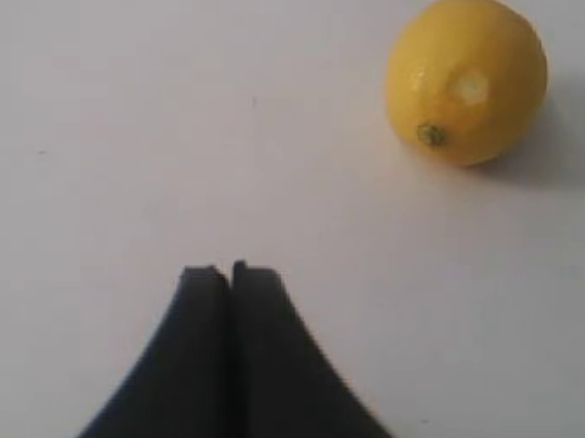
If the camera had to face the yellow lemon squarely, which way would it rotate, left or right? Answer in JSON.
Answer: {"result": "right"}
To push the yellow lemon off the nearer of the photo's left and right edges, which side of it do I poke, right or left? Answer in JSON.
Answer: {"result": "left"}
